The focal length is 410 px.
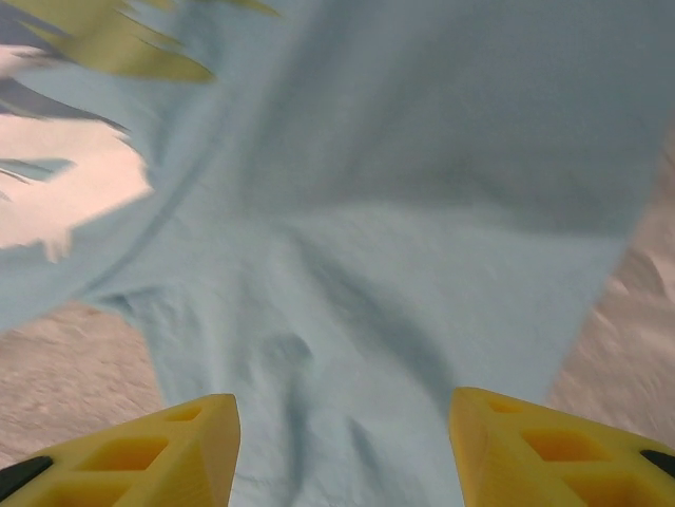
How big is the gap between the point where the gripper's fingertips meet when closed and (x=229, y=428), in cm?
2.5

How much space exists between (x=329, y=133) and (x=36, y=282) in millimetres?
151

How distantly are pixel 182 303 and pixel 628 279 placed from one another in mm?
174

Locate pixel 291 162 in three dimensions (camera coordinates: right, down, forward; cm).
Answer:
(-1.8, -3.4, 15.4)

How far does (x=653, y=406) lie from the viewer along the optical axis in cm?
15.7

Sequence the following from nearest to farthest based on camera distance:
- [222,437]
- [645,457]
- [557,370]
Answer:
[645,457], [222,437], [557,370]

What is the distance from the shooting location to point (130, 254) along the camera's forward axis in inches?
6.87

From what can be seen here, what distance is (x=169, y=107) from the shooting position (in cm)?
15.6

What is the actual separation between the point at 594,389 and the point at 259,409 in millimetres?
139

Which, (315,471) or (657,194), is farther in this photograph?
(315,471)

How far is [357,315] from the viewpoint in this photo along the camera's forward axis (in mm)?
166

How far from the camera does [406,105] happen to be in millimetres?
142

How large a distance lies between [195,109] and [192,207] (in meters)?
0.038

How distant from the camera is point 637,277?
145 millimetres

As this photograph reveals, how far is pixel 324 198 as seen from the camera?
156 millimetres

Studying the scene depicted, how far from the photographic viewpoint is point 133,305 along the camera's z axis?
0.181 metres

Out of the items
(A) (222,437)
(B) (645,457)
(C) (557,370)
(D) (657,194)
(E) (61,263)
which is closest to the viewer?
(B) (645,457)

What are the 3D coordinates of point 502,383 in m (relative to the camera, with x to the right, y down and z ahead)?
(0.066, 0.052, 0.164)

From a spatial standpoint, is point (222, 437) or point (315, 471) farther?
point (315, 471)

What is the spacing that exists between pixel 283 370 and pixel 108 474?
0.394 ft

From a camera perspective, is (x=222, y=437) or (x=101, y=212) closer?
(x=222, y=437)

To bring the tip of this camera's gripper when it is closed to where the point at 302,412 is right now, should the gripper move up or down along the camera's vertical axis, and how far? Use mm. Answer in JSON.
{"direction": "down", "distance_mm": 35}

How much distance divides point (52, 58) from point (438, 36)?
0.145 metres

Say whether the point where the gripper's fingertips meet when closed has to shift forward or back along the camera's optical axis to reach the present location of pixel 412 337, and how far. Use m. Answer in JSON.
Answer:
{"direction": "forward", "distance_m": 0.072}

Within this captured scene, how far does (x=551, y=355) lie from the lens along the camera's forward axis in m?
0.158

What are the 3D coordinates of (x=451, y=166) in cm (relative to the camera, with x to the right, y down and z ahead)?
(4.0, -3.1, 14.5)

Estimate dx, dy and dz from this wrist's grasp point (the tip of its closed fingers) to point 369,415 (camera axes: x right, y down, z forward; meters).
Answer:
(0.012, 0.034, 0.084)
